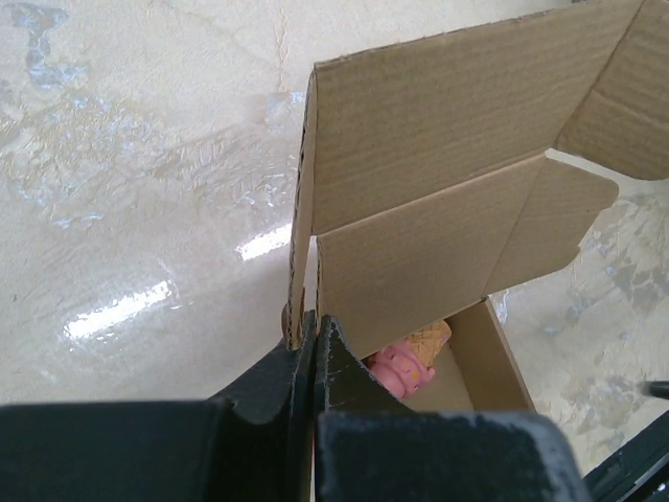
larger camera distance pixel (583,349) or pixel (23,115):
pixel (583,349)
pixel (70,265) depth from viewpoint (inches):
9.6
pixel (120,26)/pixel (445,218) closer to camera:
pixel (445,218)
